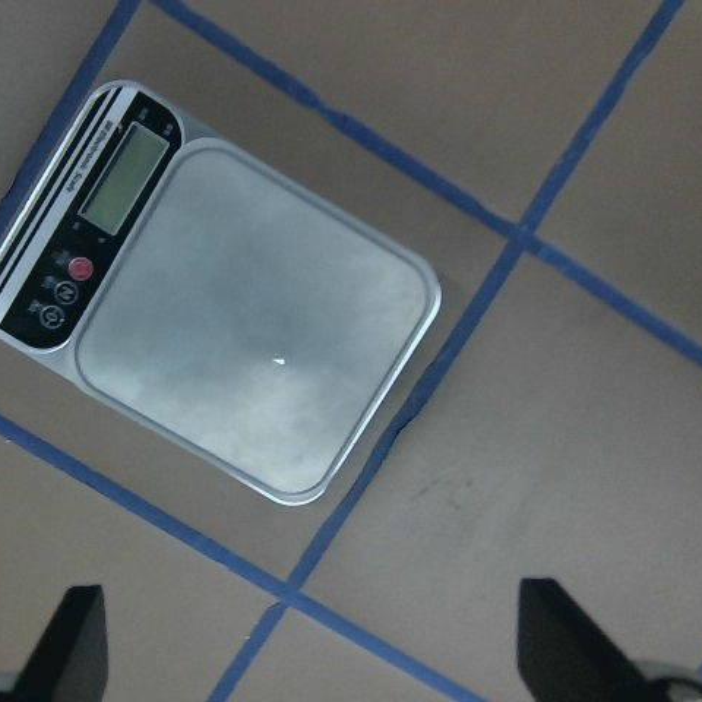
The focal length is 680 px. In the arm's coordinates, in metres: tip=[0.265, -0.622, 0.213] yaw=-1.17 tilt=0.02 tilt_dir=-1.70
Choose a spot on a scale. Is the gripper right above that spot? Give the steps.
Scale: pixel (209, 299)
Where the gripper would land: (273, 425)
Error right in the image ≈ -0.030 m
Error up in the image ≈ 0.064 m
Image right, in the arm's axes = (cos(yaw), sin(yaw)) = (cos(-1.17), sin(-1.17)) = (0.390, -0.921)
Image up, in the arm's axes = (-sin(yaw), cos(yaw)) = (0.921, 0.390)
Move = error right * image right + error up * image up = -0.030 * (0.390, -0.921) + 0.064 * (0.921, 0.390) = (0.047, 0.053) m
Target = tip + move = (0.265, -0.622) + (0.047, 0.053) = (0.312, -0.569) m
Length of the move = sqrt(0.047^2 + 0.053^2) = 0.071 m
Lined up (within 0.02 m)? 0.071 >= 0.02, so no
